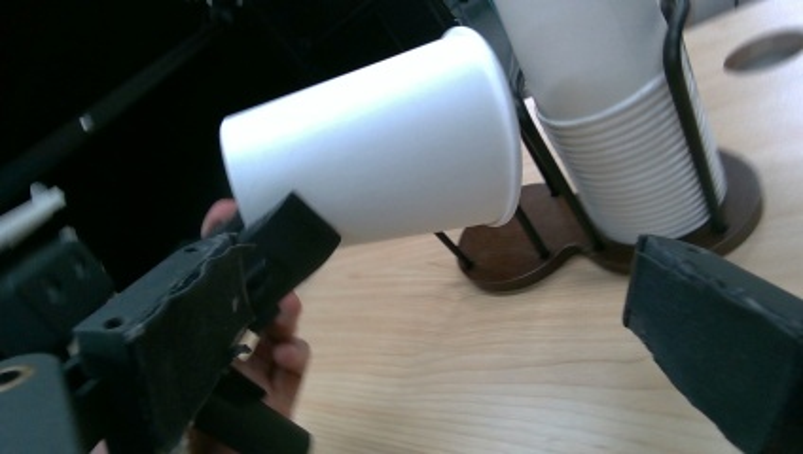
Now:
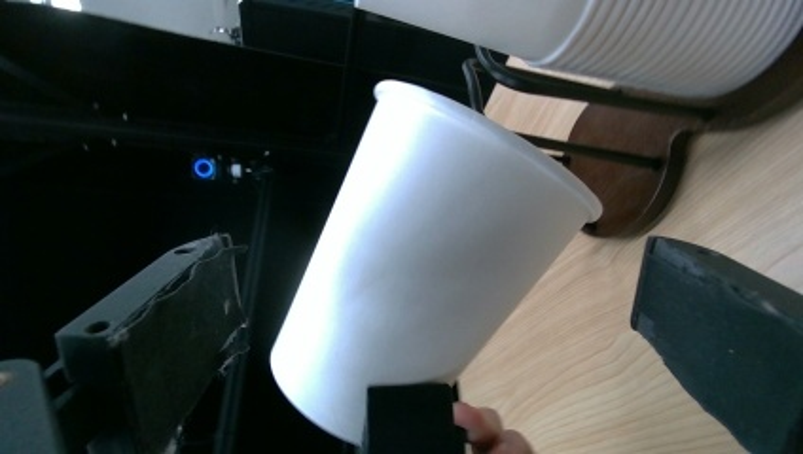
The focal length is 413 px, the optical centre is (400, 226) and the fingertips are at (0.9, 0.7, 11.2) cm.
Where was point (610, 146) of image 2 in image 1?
[532, 220]
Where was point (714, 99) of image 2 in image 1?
[610, 240]
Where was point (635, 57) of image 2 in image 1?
[600, 171]
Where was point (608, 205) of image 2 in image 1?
[491, 259]
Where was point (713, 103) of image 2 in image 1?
[607, 242]
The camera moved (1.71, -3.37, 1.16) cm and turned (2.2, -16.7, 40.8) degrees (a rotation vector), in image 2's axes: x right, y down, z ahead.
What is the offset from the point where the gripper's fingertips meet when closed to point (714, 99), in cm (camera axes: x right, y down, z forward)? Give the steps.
In image 1: (610, 240)
Lens distortion: small
Corrected for the turn = (610, 240) rotated by (-2.2, 16.7, -40.8) degrees = (731, 42)
Shift in y = 42 − 99 = -57 px
Pixels from centre = 42 − 226 = -184 px
Depth = (focal length × move down − pixels from centre × move ahead) ÷ shift = (413 × (-3.37) − (-184) × 1.16) ÷ (-57) = (-1391.81 − (-213.44)) ÷ (-57) = -1178.37 ÷ (-57) = 20.7 cm
Right of the camera ≈ 16.0 cm
Down from the camera ≈ -6.5 cm
From the fingertips = (right, down, depth) − fingertips = (16.0, -6.5, 20.7) − (0.9, 0.7, 11.2) = (15.1, -7.2, 9.5) cm
Would closing now pinch that exact spot? no
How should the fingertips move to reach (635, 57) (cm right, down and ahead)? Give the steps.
In image 1: (600, 171)
Lens distortion: small
Corrected for the turn = (600, 171) rotated by (-2.2, 16.7, -40.8) degrees = (660, -5)
Shift in y = -5 − 57 = -62 px
Pixels from centre = -5 − 226 = -231 px
Depth = (focal length × move down − pixels from centre × move ahead) ÷ shift = (413 × (-3.37) − (-231) × 1.16) ÷ (-62) = (-1391.81 − (-267.96)) ÷ (-62) = -1123.85 ÷ (-62) = 18.1 cm
Right of the camera = (x − centre x) × depth ÷ focal length = (635 − 400) × 18.1 ÷ 413 = 10.3 cm
Down from the camera = (y − centre y) × depth ÷ focal length = (57 − 226) × 18.1 ÷ 413 = -7.4 cm
From the fingertips = (right, down, depth) − fingertips = (10.3, -7.4, 18.1) − (0.9, 0.7, 11.2) = (9.4, -8.1, 6.9) cm
Would closing now pinch that exact spot? no
